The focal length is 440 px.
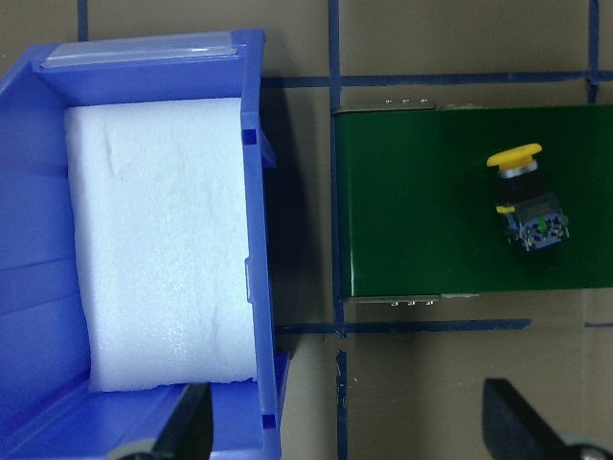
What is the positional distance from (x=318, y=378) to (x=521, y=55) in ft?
1.19

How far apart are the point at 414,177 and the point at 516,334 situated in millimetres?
198

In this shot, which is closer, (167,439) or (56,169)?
(167,439)

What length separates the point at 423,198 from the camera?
1.157ft

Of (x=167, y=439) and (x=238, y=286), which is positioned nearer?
(x=167, y=439)

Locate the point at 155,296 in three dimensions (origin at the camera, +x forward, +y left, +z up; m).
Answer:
(0.392, 0.136, -0.057)

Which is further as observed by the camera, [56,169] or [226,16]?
[226,16]

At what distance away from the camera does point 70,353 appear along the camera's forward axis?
0.38m

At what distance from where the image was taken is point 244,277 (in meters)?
0.39

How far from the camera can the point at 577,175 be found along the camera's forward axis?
351 millimetres

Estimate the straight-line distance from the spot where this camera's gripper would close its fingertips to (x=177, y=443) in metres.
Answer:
0.07

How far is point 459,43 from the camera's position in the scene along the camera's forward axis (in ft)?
1.36

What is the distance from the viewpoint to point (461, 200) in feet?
1.16

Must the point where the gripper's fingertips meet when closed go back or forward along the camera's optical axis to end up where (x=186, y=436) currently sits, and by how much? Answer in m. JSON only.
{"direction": "back", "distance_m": 0.043}

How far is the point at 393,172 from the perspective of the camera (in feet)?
1.16

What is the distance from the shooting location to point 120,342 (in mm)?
394

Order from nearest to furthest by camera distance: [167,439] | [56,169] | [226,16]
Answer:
[167,439] → [56,169] → [226,16]

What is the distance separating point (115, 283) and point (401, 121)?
28.1 cm

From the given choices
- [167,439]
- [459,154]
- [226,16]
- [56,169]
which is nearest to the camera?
[167,439]

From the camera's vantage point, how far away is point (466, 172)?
0.35 metres

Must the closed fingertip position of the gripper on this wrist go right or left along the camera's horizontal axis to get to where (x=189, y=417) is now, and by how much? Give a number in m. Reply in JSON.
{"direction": "left", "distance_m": 0.046}

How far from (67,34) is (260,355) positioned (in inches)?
13.95

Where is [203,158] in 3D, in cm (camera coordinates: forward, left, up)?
(39.1, 9.3, 6.4)

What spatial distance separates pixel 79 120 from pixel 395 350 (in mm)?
358

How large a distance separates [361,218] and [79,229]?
24.8 centimetres

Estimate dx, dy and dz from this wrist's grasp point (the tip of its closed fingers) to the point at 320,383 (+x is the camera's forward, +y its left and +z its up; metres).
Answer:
(0.269, 0.002, -0.089)

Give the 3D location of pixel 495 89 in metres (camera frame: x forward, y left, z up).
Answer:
(0.418, -0.176, 0.134)
